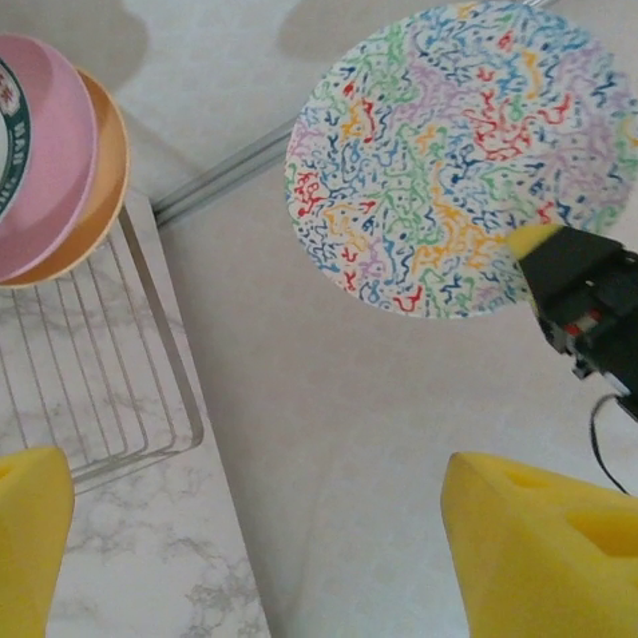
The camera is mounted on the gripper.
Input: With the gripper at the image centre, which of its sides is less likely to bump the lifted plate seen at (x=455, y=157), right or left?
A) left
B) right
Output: A
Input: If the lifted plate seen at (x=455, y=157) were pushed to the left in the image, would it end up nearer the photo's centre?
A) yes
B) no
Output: A
